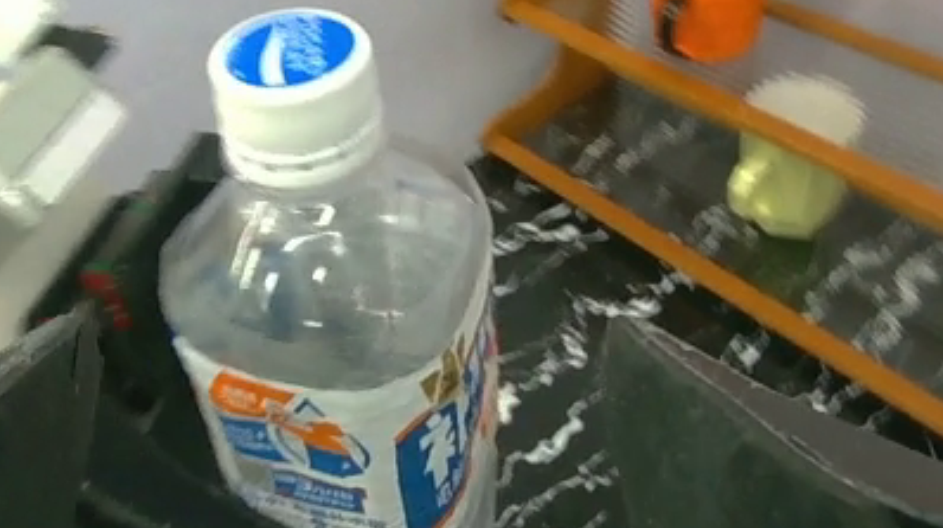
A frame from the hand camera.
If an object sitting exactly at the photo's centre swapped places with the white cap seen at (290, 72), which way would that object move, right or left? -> Left.
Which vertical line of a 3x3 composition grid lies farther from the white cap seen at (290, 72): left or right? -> Right.
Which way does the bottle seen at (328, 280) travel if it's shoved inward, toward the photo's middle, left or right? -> Right.
